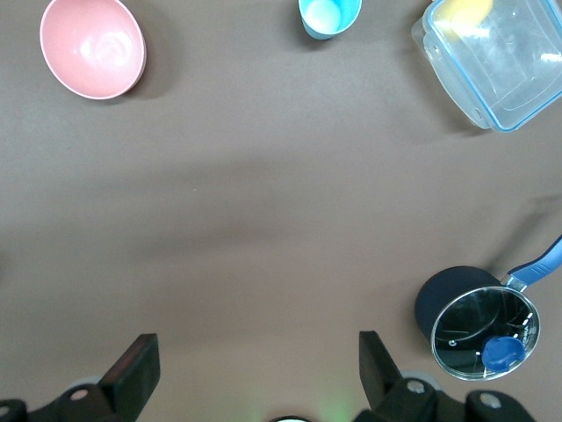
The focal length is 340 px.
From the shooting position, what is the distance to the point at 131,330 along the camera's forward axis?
628 millimetres

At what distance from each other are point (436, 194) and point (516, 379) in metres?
0.428

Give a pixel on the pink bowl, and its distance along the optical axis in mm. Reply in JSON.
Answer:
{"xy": [92, 46], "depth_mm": 486}

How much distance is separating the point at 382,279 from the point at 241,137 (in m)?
0.345

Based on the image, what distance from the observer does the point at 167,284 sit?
0.602 m

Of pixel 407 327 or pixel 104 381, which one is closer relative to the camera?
pixel 104 381

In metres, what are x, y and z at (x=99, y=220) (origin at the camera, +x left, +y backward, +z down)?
(0.309, -0.568, 0.013)

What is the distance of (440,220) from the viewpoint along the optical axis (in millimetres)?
574

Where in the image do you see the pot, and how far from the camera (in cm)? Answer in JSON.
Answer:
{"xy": [474, 326], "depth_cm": 60.8}

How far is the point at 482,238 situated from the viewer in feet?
1.914

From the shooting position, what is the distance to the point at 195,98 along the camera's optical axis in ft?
1.695

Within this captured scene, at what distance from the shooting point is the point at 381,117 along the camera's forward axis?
0.527 meters

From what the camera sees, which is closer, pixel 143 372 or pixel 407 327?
pixel 143 372

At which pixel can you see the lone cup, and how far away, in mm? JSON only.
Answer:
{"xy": [329, 16], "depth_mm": 484}

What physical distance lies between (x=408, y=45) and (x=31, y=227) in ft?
2.213

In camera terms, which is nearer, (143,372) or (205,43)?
(143,372)

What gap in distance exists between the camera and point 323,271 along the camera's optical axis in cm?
59.8

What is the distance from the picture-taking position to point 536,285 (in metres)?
0.608

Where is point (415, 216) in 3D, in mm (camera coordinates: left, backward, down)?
(-224, -572, 7)

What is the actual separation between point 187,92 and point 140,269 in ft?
1.019
